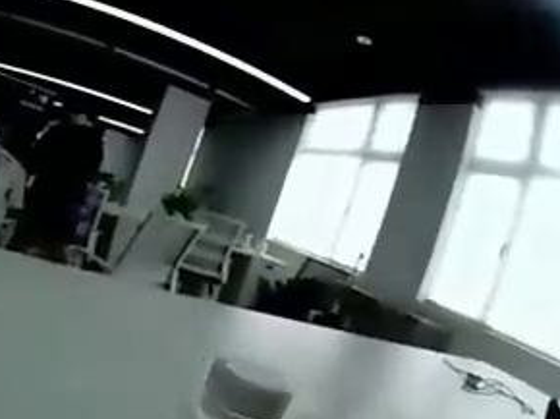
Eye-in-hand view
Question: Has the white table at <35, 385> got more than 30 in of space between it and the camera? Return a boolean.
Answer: false

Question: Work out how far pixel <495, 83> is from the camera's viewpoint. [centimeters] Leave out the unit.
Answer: 291.9

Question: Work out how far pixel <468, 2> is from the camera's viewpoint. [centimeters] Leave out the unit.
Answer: 257.2

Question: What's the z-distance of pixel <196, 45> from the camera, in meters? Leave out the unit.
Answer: 4.109

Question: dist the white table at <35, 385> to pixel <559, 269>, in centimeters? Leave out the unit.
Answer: 271.5

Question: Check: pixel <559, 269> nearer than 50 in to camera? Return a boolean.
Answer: false

